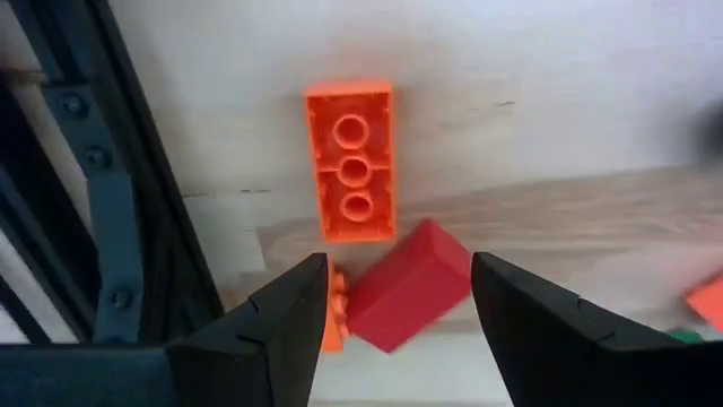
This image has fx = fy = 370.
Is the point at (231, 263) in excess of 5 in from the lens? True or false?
True.
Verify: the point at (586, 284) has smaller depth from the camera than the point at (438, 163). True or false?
False.
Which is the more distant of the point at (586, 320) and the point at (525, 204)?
The point at (525, 204).
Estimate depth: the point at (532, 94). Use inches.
Roughly 6.0 in.
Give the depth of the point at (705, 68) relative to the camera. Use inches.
Roughly 5.7 in.
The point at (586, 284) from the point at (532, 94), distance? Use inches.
Roughly 4.7 in.
